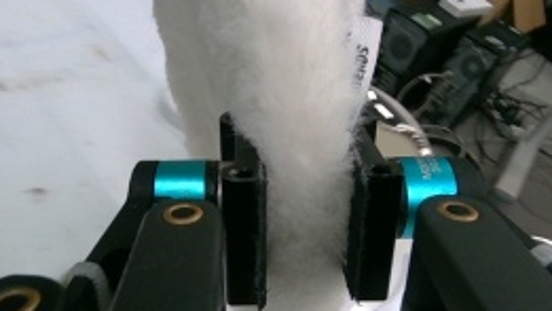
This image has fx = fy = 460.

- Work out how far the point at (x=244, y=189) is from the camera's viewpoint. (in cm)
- Maybe 8.7 cm.
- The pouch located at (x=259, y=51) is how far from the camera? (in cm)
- Estimated at 9.7 cm.
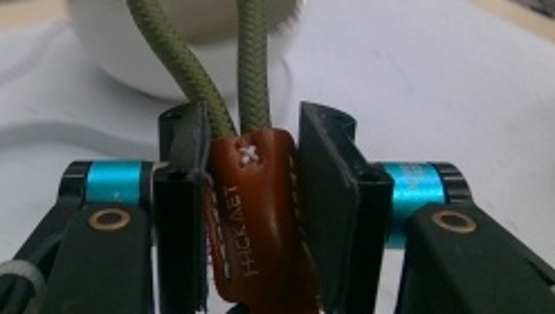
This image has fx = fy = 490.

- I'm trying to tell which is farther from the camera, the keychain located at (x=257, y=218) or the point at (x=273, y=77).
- The point at (x=273, y=77).
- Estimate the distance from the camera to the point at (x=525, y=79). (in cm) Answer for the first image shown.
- Around 222.3 cm.
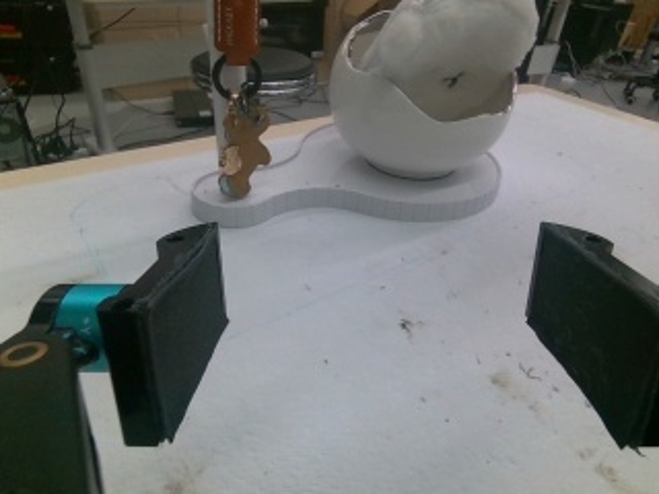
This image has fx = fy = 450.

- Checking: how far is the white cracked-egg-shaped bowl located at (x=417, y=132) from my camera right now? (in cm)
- About 29.2 cm from the camera.
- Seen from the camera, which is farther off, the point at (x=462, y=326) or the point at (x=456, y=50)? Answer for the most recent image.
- It's the point at (x=456, y=50).
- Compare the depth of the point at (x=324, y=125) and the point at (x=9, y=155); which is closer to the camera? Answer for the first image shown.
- The closer one is the point at (x=324, y=125).
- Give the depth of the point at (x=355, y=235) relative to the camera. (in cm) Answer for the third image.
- I'd say 29.7 cm.
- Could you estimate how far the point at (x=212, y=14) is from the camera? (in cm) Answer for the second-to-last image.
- 22.8 cm, roughly.
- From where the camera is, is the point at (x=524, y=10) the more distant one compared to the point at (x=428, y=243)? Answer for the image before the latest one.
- yes
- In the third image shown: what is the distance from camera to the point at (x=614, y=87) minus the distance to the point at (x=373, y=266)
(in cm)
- The point at (x=614, y=87) is farther by 295.2 cm.
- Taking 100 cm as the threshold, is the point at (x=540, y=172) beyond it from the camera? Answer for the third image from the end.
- yes
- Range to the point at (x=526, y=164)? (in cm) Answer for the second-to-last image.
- The depth is 34.5 cm.
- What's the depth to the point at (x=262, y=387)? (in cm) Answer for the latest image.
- It's 19.4 cm away.
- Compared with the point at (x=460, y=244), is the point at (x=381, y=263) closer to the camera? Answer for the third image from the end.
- no
